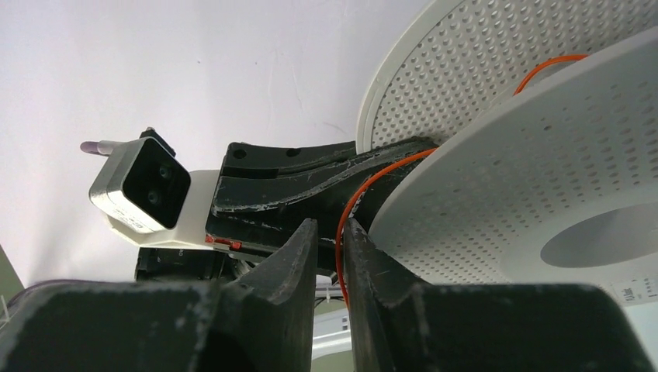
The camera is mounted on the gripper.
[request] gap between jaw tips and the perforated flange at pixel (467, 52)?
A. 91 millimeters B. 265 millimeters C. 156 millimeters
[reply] A
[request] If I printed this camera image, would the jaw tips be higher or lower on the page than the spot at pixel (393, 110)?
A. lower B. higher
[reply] A
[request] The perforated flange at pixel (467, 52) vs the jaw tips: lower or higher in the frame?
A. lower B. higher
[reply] B
